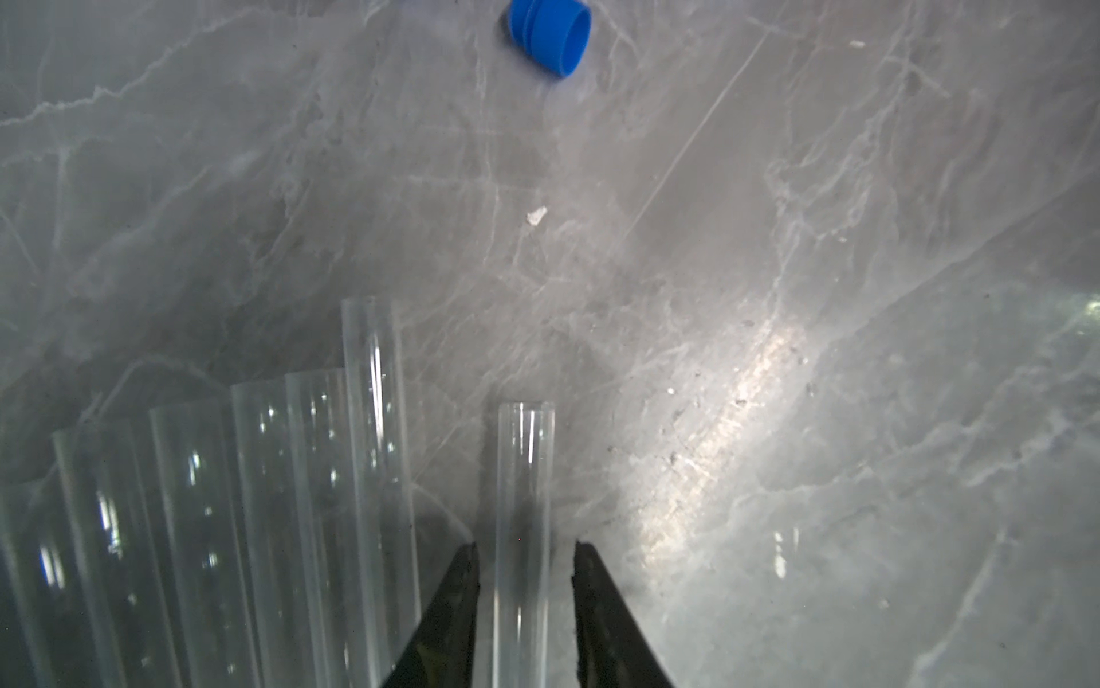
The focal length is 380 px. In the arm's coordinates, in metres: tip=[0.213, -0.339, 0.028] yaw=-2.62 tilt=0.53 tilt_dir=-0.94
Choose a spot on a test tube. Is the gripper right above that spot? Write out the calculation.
Test tube: at (522, 477)
Spot straight below the gripper: (541, 534)
Gap right in the picture ≈ -0.006 m
Gap up in the picture ≈ 0.015 m
Picture right, in the arm's axes = (cos(yaw), sin(yaw)) = (cos(-2.62), sin(-2.62)) = (-0.867, -0.498)
Picture up, in the arm's axes = (-sin(yaw), cos(yaw)) = (0.498, -0.867)
Move = gap right · picture right + gap up · picture up = -0.006 · (-0.867, -0.498) + 0.015 · (0.498, -0.867) = (0.013, -0.010) m
Target = tip + move = (0.213, -0.339) + (0.013, -0.010) = (0.226, -0.349) m
Length of the move = √(0.013² + (-0.010)²) = 0.016 m
Lined up (within 0.02 m)? 0.016 < 0.02, so yes
